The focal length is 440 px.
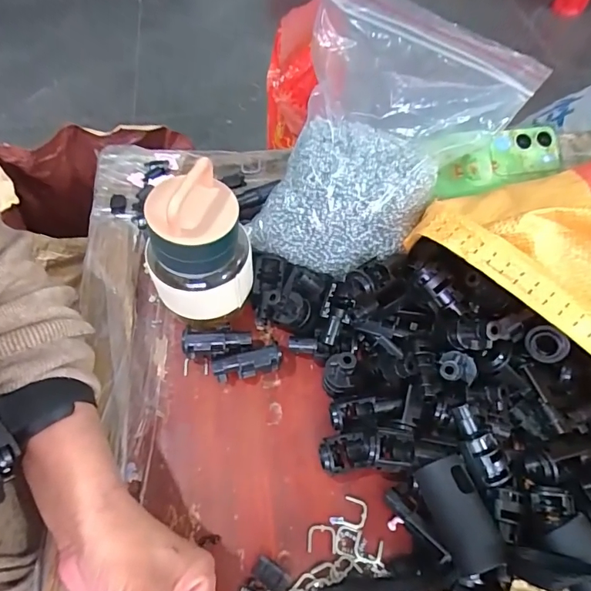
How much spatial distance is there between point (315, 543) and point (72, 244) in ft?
1.66

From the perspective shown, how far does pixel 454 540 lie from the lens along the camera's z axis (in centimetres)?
25.1

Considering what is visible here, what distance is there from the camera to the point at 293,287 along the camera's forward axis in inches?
13.86

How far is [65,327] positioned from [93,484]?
0.333 feet

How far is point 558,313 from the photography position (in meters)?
0.26

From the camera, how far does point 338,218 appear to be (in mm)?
327

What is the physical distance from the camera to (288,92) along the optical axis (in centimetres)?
65.0

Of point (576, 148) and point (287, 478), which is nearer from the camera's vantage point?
point (287, 478)

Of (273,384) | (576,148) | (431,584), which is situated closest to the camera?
(431,584)

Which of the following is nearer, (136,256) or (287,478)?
(287,478)

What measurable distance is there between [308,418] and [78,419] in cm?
16.0

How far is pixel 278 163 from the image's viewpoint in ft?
1.41

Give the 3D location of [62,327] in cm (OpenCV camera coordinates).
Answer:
(-15.2, 2.1, 28.1)

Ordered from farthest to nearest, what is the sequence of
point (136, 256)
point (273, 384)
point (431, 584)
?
point (136, 256) > point (273, 384) > point (431, 584)

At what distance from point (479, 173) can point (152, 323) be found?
0.32 m

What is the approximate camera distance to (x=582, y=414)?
0.999 ft

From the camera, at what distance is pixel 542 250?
0.917 feet

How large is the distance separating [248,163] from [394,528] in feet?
1.09

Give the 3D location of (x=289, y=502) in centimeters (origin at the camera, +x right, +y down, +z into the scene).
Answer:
(-0.5, 14.6, 30.3)

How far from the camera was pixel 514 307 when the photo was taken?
0.32m

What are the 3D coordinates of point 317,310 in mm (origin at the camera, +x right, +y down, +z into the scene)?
(17, 12, 351)

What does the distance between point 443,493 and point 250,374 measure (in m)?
0.16

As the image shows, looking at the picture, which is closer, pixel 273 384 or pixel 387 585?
pixel 387 585
